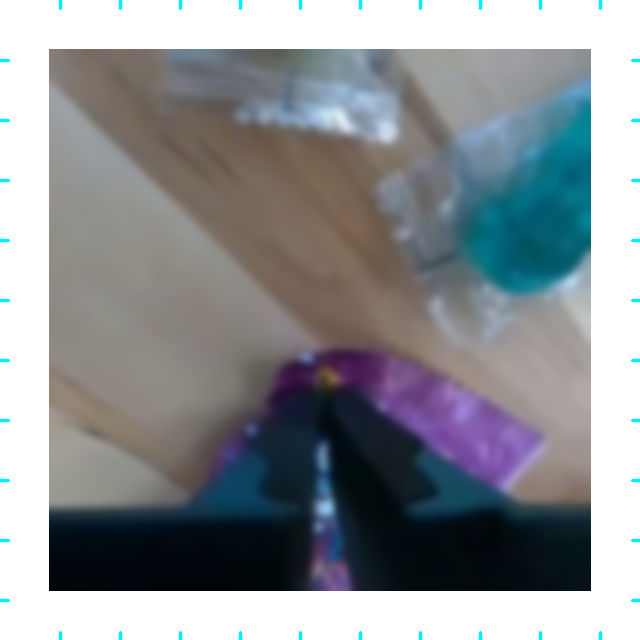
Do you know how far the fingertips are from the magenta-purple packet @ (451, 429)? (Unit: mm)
Around 28mm, I'd say.
